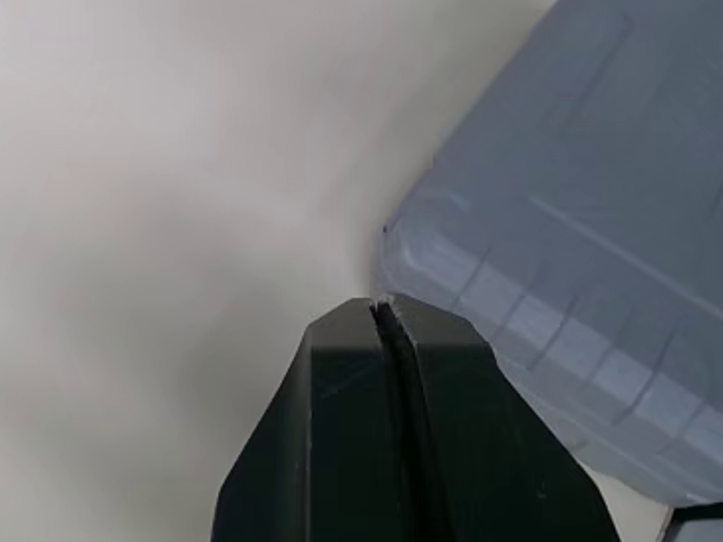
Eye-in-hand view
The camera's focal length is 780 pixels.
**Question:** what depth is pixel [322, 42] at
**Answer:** The depth is 279 mm.

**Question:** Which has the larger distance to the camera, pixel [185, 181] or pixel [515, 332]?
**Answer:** Pixel [185, 181].

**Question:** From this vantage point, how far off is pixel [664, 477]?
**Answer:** About 213 mm.

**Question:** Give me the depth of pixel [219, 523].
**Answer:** 63 mm, roughly.

